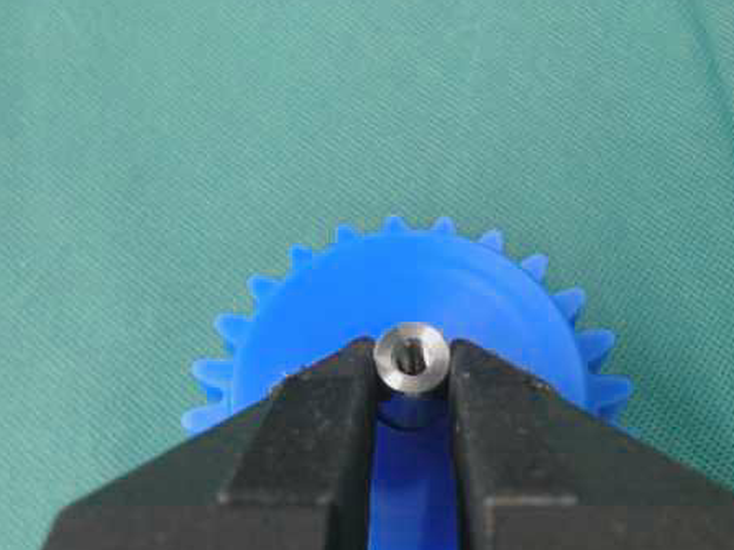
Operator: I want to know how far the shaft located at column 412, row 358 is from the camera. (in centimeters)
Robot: 15.0
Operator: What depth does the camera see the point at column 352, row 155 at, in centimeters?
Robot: 24.2
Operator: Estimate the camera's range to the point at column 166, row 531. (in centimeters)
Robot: 8.9
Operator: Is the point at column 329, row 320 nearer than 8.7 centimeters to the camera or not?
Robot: no
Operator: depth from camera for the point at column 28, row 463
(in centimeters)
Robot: 21.4
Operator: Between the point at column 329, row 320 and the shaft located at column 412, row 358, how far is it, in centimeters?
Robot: 3.1
